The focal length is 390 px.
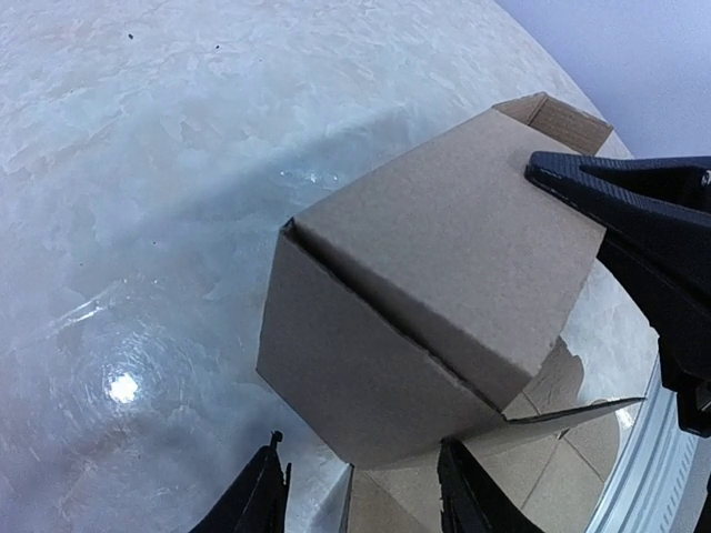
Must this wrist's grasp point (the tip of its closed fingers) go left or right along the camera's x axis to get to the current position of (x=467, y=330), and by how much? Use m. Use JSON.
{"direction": "right", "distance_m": 0.018}

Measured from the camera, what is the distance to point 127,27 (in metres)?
0.207

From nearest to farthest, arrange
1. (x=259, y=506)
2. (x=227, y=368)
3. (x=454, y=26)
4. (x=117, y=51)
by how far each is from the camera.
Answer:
(x=259, y=506), (x=227, y=368), (x=117, y=51), (x=454, y=26)

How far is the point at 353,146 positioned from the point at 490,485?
0.210m

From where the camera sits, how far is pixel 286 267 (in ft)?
0.305

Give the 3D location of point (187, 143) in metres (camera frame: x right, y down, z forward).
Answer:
(-0.092, -0.067, 0.193)

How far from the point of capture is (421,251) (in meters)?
0.079

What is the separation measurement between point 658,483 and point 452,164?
351mm

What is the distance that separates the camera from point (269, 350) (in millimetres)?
135

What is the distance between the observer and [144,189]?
17.4 centimetres

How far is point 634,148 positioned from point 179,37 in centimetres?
63.5

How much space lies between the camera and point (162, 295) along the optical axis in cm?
16.0

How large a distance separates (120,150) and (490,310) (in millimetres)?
197

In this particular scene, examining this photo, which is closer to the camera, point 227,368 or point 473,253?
point 473,253

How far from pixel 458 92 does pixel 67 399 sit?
35.1cm

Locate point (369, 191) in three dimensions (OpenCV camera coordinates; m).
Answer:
(0.003, -0.018, 0.092)

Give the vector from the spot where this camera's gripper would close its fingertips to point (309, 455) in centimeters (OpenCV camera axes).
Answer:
(-2.2, 3.2, 6.4)

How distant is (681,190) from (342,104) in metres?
0.210

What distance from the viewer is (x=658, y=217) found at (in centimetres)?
7.7

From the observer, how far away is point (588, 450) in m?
0.220

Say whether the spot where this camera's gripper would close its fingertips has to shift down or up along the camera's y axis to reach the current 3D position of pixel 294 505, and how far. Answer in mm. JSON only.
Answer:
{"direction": "down", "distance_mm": 52}

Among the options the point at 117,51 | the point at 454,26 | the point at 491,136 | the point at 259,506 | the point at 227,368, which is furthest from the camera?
the point at 454,26

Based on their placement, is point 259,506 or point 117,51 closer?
point 259,506

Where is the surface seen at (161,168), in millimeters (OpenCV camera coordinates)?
(-101, -51, 182)

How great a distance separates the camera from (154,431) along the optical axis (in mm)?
137

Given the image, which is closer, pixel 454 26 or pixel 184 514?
pixel 184 514

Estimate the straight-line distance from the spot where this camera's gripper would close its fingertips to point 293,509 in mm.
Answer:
80
